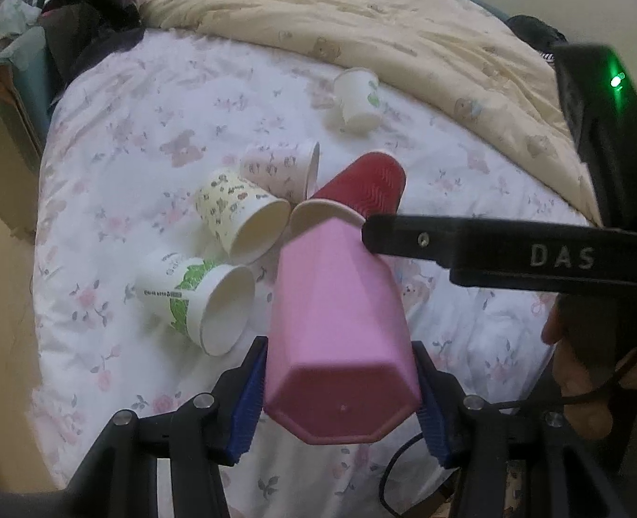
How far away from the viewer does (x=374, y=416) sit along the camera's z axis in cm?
8.7

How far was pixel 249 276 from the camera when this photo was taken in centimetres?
22.0

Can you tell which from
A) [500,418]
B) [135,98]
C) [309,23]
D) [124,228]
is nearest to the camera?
[500,418]

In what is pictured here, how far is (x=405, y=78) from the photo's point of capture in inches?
16.91

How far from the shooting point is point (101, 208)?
0.856 feet

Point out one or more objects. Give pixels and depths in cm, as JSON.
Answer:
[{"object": "green-print cup", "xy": [194, 300], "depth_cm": 17.6}, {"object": "pink floral cup", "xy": [285, 168], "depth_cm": 26.3}, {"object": "yellow floral cup", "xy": [237, 219], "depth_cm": 21.9}, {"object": "cream duvet", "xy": [383, 31], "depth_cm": 47.2}, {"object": "pink faceted cup", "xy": [336, 327], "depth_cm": 9.3}]

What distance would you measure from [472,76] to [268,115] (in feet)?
1.511

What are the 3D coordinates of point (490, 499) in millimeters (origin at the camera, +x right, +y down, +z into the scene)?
(35, 50, 36)

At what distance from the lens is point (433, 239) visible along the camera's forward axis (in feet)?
0.325

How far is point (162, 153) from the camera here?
1.045 feet

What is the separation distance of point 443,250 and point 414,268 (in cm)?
19.9

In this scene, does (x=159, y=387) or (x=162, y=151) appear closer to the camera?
(x=159, y=387)

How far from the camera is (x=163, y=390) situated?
19.1cm

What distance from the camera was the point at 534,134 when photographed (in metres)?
0.383

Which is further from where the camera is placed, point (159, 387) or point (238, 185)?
point (238, 185)

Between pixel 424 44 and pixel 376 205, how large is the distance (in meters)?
0.540

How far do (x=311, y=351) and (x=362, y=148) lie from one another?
0.353m

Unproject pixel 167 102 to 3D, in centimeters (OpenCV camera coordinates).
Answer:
(-24.3, -24.8, 36.7)
